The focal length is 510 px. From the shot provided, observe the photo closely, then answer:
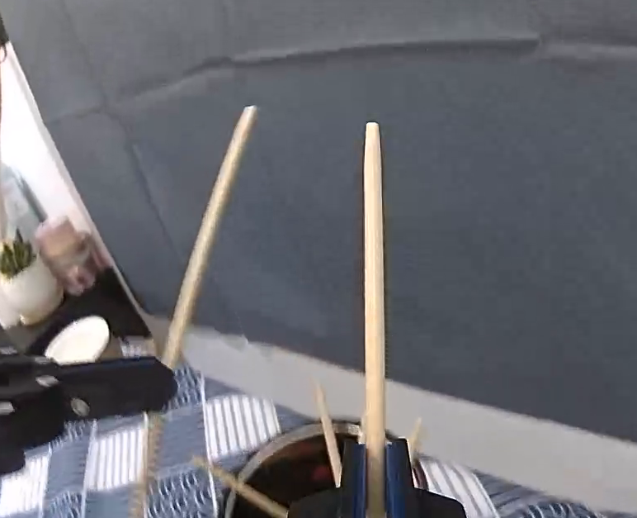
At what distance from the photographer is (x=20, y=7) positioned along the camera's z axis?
18.19 inches

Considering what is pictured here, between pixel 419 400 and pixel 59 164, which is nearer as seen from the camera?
pixel 419 400

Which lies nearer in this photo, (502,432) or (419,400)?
(502,432)

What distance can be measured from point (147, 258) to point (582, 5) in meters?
0.545

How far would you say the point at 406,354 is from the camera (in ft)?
1.426

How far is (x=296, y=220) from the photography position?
410 millimetres

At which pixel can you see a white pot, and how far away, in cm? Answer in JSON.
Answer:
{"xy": [21, 278], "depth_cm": 62.6}

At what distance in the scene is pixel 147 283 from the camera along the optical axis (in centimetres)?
65.9

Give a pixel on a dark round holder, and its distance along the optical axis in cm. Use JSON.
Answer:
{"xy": [281, 483], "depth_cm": 25.6}

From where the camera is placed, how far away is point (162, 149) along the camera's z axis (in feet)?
1.496

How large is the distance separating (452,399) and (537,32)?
12.76 inches

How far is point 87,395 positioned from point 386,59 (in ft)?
0.766

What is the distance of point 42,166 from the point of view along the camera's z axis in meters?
0.658

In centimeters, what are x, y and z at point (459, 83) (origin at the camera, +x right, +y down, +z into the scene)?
(7.5, -9.9, 26.2)

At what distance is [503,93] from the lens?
0.251 metres

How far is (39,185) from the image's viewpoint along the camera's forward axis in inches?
27.65

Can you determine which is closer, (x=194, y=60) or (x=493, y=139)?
(x=493, y=139)

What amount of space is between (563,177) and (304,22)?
179 mm

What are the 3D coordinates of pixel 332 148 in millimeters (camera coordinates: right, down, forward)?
(9, -76, 343)
